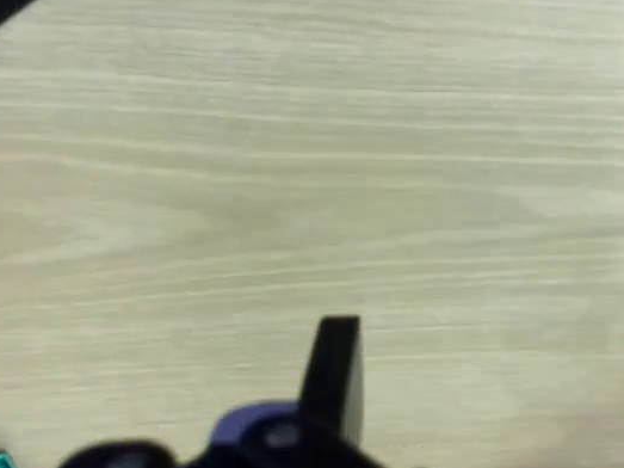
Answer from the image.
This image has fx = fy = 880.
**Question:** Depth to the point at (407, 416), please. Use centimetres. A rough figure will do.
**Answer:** 50 cm, roughly.

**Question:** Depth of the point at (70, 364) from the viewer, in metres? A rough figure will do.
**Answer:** Looks like 0.49 m.

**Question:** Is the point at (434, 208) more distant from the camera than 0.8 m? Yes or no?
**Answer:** no

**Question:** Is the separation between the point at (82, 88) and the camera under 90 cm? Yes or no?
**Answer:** yes

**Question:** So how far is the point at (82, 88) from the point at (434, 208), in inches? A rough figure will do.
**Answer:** Approximately 7 in.

